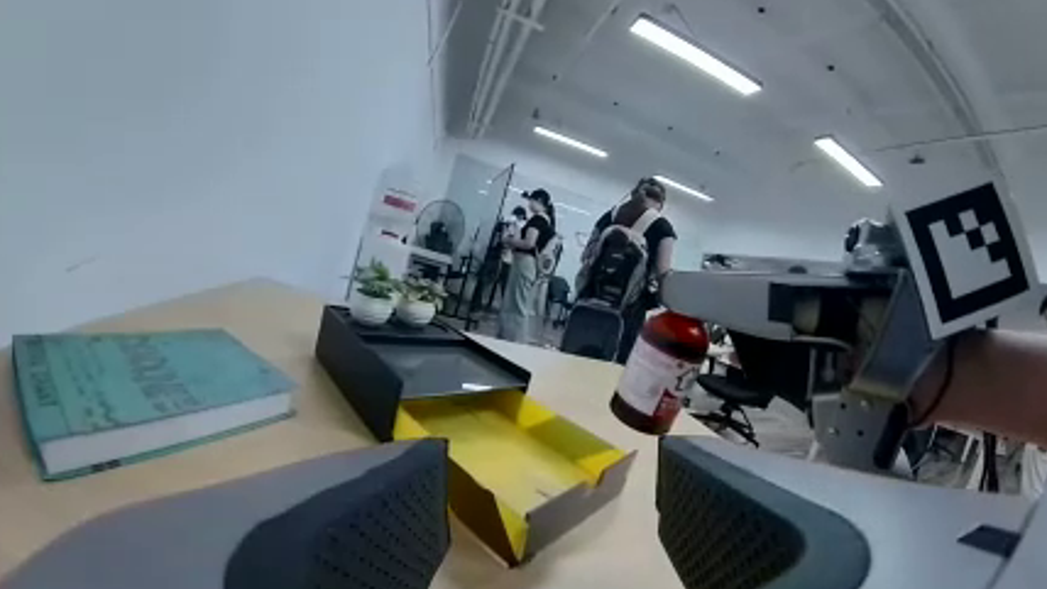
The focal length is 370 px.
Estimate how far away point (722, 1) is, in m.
2.892
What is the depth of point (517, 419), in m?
0.488
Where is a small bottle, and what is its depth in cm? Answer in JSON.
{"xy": [671, 348], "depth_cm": 21.4}
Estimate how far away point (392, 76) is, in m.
1.715
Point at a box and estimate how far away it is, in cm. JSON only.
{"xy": [524, 472], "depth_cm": 37.5}
